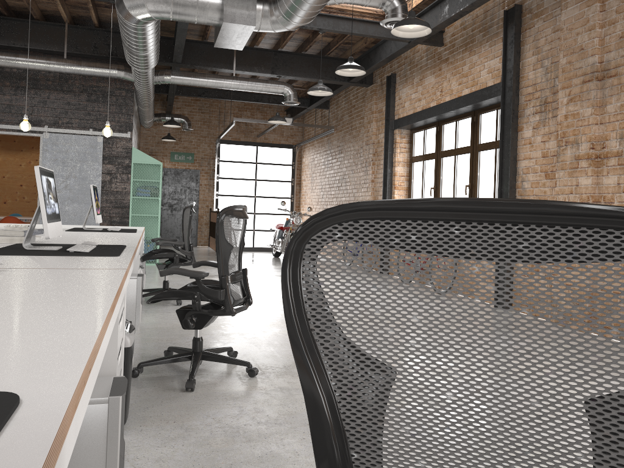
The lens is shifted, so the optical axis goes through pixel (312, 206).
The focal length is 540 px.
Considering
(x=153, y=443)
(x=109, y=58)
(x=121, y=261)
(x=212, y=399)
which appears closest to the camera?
(x=153, y=443)

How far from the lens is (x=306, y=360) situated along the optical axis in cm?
79

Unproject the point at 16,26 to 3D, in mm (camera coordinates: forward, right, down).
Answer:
(8814, -4822, -2942)

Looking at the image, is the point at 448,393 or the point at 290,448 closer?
the point at 290,448

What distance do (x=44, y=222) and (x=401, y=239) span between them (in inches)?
109

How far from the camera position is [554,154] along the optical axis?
18.6 ft

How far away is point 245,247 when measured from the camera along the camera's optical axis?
15169mm

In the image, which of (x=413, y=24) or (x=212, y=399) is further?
(x=413, y=24)

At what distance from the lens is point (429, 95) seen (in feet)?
27.3

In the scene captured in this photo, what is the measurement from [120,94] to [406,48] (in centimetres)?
499

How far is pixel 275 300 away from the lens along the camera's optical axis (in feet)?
20.8

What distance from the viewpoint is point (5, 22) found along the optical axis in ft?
28.8

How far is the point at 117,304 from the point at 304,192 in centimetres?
1323

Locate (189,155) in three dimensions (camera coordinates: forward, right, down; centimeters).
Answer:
(1472, -335, -139)

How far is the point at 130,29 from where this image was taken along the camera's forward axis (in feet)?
19.8

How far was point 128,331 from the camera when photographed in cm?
263

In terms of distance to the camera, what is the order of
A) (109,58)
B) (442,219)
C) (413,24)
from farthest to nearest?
(109,58) > (413,24) > (442,219)

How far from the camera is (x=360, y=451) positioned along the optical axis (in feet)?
2.53

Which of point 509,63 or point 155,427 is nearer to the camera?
point 155,427

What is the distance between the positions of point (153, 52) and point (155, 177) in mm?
3367

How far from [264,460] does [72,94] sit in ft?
28.0

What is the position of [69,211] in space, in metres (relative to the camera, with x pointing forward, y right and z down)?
(9.22, -4.14, 0.08)

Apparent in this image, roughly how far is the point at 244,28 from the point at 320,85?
6.63 ft
